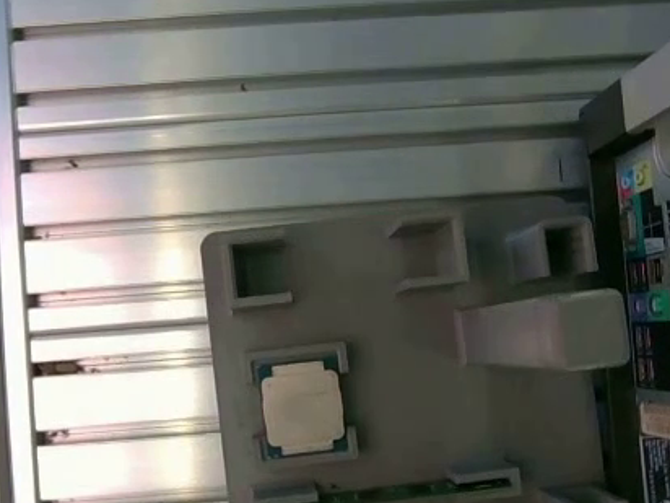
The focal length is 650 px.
the green memory stick @ (382, 492) depth (centimetres): 35
distance the point at (439, 321) to the green memory stick @ (382, 492) (centimetres): 10
the cpu @ (303, 406) z distance from camera (centimetres): 35
front-most of the point at (109, 316), the point at (623, 38): point at (109, 316)
estimated depth of the point at (317, 98) (centimetres): 39
